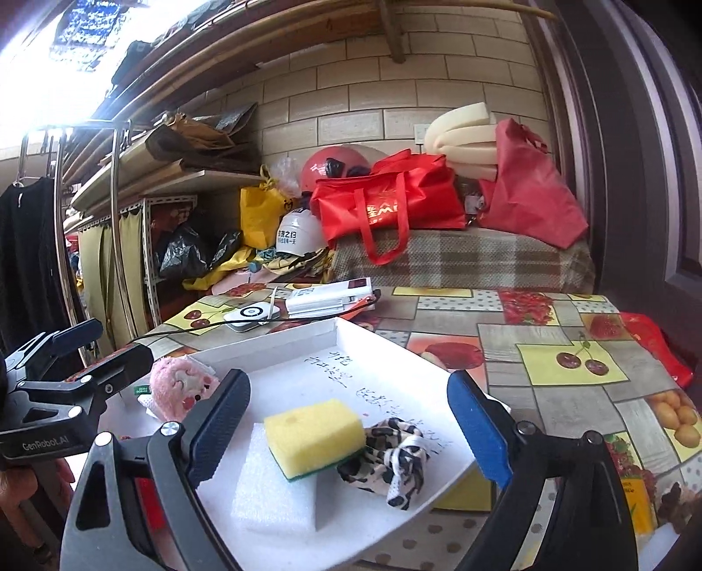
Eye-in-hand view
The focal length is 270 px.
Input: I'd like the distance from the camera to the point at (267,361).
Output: About 31.3 cm.
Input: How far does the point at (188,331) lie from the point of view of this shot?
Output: About 39.0 cm.
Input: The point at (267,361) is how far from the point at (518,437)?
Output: About 29.2 cm.
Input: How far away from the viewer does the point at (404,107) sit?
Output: About 83.8 cm.
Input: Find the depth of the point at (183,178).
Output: About 68.2 cm.
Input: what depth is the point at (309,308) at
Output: About 45.0 cm.
